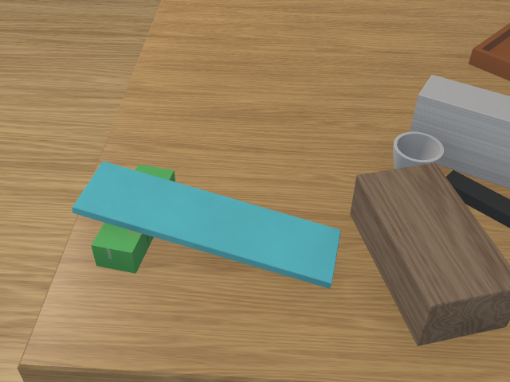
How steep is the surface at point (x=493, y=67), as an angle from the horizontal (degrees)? Around 90 deg
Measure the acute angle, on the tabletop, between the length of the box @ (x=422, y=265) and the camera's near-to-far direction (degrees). Around 14 deg
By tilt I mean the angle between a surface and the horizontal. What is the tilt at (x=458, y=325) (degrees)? Around 90 deg
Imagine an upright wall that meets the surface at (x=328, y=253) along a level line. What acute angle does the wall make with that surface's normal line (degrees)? Around 9 deg
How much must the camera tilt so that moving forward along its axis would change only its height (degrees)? Around 47 deg
